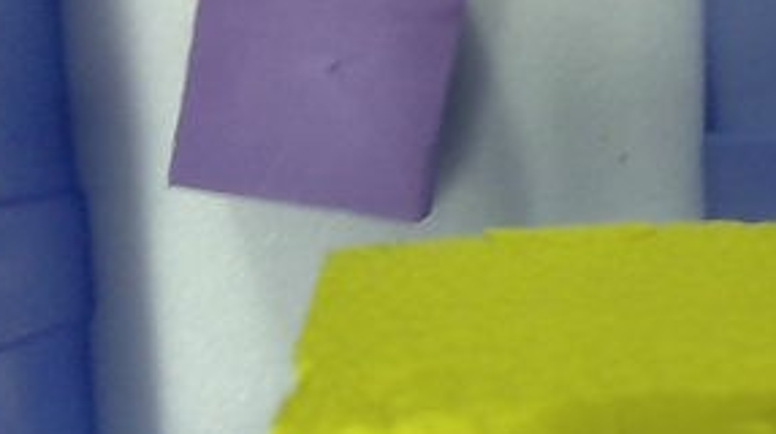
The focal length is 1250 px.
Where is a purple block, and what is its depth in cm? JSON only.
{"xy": [324, 55], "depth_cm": 27.9}
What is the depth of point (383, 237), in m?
0.344
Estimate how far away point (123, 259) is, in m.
0.340
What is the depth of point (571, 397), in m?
0.111
